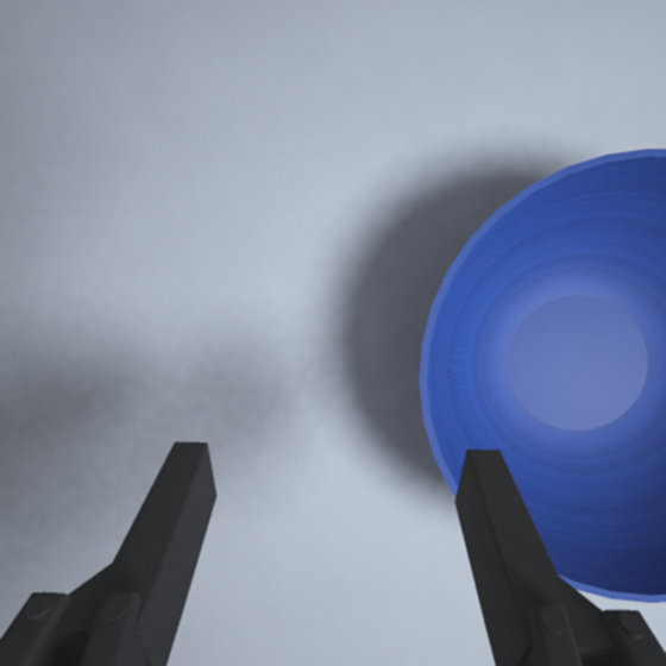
right of the claw: the bowl at column 565, row 366? Answer yes or no. -> yes
What forward distance along the gripper's axis separates the fingertips from the bowl at column 565, row 366? No need to be exact. -> 102 mm
Lateral shift needed to align the end effector with the spot at pixel column 196, row 184? No need to be exact. -> left by 80 mm
What left-right and up-down translation of the end effector aligns it with the spot at pixel column 230, row 85, leaving depth alone? No need to be exact. -> left by 61 mm / up by 91 mm
How far does the hand have to reach forward to get level with the spot at pixel column 508, row 278? No need to be exact. -> 117 mm
If the end effector should aim straight at the spot at pixel column 508, row 278, what in-plane move is needed? No need to be exact. -> right by 84 mm / up by 10 mm
